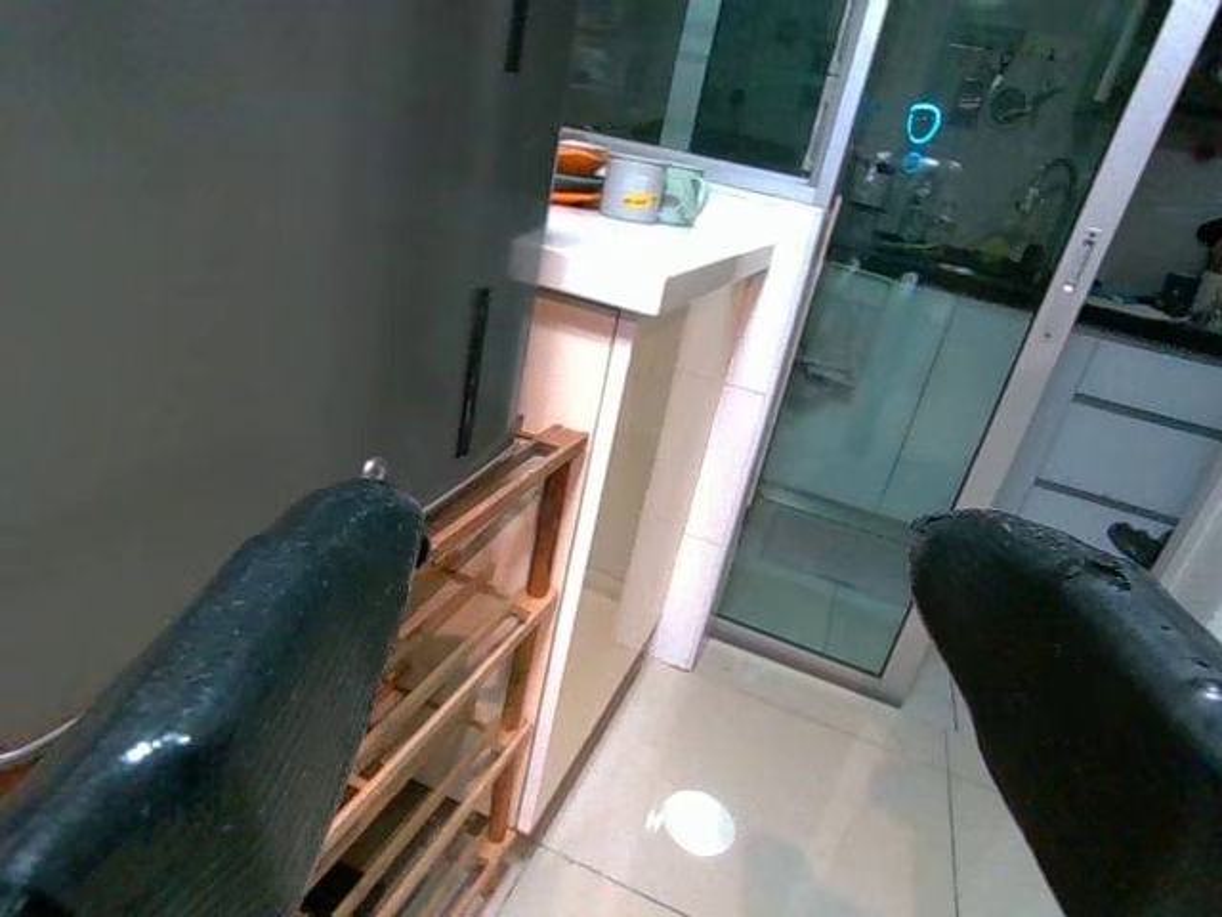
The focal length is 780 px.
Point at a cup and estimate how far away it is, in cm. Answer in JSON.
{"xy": [634, 186], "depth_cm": 99.7}
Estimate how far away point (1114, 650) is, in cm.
6.8
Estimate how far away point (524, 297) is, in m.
0.593
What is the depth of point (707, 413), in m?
1.132
